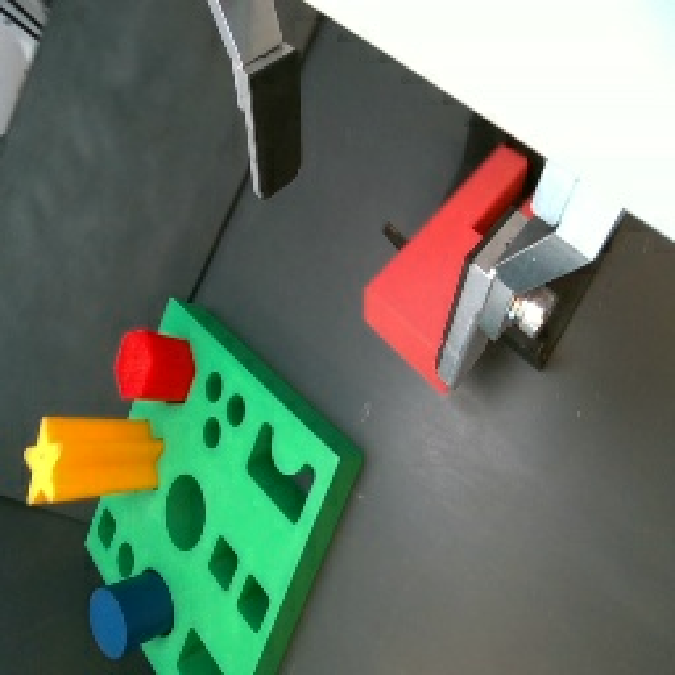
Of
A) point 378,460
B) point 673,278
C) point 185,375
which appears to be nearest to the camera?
point 673,278

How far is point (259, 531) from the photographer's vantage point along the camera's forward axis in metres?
0.346

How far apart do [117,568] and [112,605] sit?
8.1cm

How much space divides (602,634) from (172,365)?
36.4cm

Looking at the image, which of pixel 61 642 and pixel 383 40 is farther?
pixel 61 642

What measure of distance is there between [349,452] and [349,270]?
0.128 meters

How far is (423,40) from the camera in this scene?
0.077 meters

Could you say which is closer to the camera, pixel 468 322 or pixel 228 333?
pixel 468 322

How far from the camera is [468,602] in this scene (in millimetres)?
310

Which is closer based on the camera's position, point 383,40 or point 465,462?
point 383,40

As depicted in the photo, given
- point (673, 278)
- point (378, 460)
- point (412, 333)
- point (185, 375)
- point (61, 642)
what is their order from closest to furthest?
point (412, 333)
point (673, 278)
point (378, 460)
point (185, 375)
point (61, 642)

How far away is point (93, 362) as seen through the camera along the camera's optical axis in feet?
1.547

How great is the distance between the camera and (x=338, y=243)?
1.305 ft

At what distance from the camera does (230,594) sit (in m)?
0.353

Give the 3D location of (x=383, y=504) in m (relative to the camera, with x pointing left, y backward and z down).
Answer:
(-0.046, -0.350, 0.105)

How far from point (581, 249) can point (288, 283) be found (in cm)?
34.5

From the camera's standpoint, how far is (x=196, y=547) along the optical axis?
1.234 ft

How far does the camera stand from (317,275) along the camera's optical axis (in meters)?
0.405

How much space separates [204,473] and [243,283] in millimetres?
156

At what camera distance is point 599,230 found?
0.285 feet

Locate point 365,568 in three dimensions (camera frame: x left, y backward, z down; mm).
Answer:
(-30, -351, 146)

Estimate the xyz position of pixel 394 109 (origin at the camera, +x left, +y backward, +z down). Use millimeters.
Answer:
(-60, -385, -162)

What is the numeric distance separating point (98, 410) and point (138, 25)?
320 millimetres
